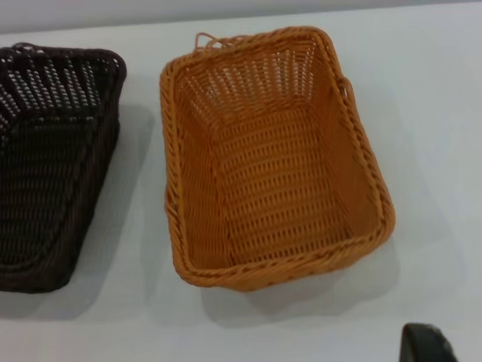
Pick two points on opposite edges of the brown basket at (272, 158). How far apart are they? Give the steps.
Physical size ≈ 18.8 cm
Opposite edges: (167, 170), (368, 141)
Size in the image = √((368 - 167)² + (170 - 141)²) = 203 px
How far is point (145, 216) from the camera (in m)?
0.586
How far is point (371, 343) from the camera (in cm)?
48.0
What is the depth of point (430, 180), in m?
0.560
